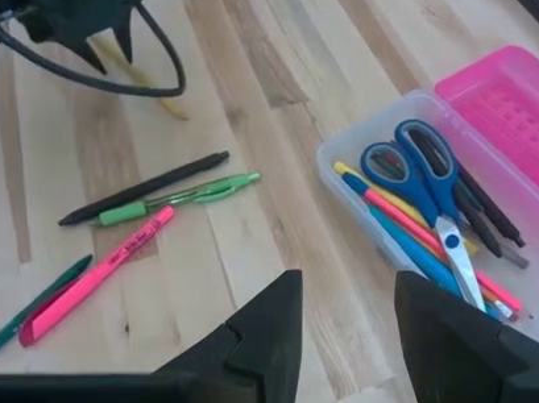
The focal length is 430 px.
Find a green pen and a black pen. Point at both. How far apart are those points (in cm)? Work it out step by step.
Green pen: at (207, 192), depth ≈ 35.6 cm
Black pen: at (133, 192), depth ≈ 35.1 cm
Difference across the image ≈ 6.0 cm
Depth difference = 35.6 − 35.1 = 0.5 cm
Total distance = √(difference across the image² + depth difference²) = √(6.0² + 0.5²) = 6.0 cm
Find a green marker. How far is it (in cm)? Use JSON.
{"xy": [5, 335], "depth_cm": 28.9}
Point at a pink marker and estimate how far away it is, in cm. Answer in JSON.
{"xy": [40, 323], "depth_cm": 29.0}
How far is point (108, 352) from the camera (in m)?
0.29
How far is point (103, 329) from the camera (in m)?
0.30
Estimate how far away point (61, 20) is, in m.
0.32
